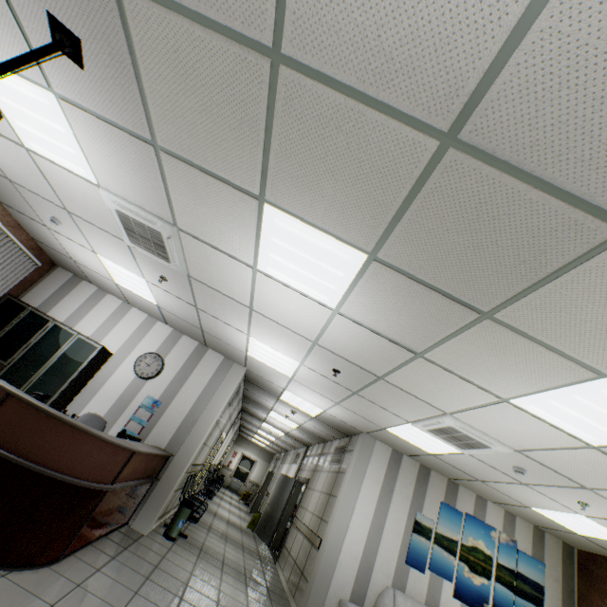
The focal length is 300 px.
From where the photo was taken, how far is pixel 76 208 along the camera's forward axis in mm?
4145

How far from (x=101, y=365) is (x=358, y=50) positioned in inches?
272

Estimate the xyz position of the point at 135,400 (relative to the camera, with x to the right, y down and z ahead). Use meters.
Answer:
(-3.37, 1.95, 6.08)

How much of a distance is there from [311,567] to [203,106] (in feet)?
24.2

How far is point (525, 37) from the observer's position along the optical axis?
1.16 metres

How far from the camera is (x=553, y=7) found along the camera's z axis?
1079 millimetres

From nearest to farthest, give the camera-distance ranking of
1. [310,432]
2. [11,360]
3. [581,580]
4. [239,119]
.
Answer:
[239,119]
[11,360]
[581,580]
[310,432]

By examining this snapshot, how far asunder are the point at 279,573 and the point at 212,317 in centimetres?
674

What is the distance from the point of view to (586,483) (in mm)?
3852

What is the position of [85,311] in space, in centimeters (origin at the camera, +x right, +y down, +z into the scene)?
(-480, 18, 670)

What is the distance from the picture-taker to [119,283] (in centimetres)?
596

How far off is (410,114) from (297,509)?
9938mm

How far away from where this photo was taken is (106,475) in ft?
11.1

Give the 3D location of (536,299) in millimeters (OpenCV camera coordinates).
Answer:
(1576, -29, 2055)

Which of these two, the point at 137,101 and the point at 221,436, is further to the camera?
the point at 221,436

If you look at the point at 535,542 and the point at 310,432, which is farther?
the point at 310,432

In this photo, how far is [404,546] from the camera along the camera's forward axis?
19.1ft

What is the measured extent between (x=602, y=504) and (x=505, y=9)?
231 inches

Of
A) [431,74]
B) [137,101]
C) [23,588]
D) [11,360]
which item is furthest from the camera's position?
[11,360]

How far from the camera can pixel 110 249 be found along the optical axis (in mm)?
4797

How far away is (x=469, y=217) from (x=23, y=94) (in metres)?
3.91

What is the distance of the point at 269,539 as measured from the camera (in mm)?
9656
